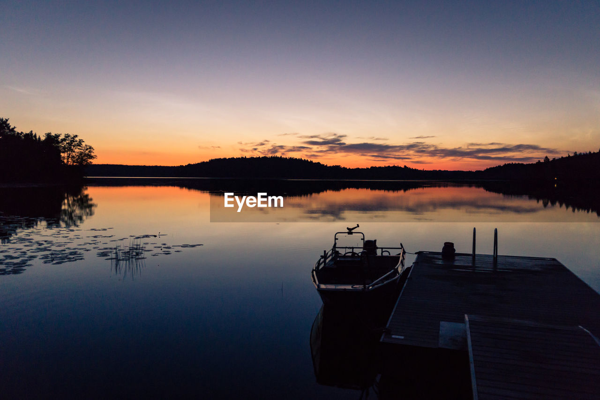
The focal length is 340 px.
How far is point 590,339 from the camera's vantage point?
786 centimetres

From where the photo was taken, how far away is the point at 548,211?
180 feet

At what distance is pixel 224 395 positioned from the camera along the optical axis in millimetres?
9172

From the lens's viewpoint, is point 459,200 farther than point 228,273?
Yes

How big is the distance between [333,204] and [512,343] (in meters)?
54.3

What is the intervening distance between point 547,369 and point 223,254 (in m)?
20.7

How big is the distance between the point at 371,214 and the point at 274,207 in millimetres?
16481

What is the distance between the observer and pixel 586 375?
673cm

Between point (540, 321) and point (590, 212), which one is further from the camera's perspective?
point (590, 212)

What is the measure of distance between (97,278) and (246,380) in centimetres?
1237

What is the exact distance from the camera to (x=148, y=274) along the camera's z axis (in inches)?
755

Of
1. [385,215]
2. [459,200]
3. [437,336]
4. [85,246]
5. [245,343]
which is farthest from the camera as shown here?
[459,200]

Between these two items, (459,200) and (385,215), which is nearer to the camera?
(385,215)

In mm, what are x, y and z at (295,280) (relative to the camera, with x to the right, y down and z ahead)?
(-256, 4641, 19422)

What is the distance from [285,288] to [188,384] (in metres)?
8.83

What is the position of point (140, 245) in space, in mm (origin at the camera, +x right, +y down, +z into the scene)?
(-12241, 3533, 25953)

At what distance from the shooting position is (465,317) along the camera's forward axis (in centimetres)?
957

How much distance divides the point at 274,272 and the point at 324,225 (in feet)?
58.8

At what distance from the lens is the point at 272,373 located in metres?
10.3

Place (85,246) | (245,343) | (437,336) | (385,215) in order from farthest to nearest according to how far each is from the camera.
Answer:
(385,215), (85,246), (245,343), (437,336)

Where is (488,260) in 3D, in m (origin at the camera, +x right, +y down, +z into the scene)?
(10.58, 3.39, 18.92)

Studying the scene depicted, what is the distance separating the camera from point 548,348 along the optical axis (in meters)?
7.67

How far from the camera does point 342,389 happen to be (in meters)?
9.73
